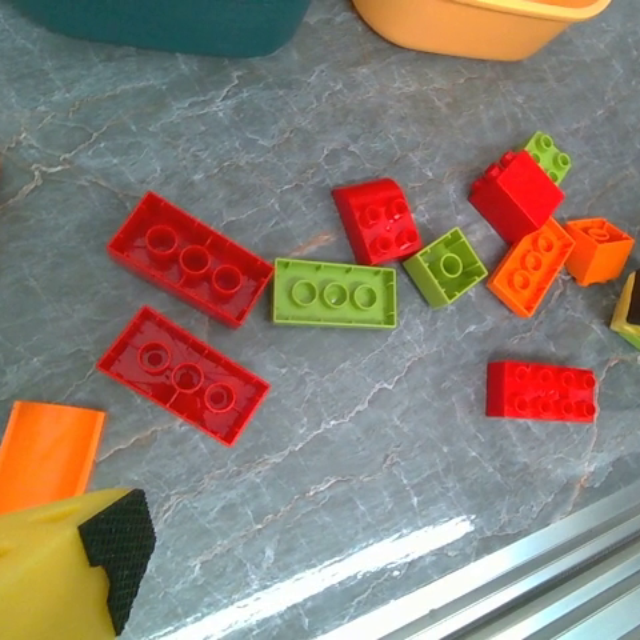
If this photo were printed across a two-page spread, which page would the smooth orange brick near 531,266 be on, left or right? -> Right.
Is the strip of image to the left of the smooth orange brick near 531,266 narrower than the strip to its right? -> No.
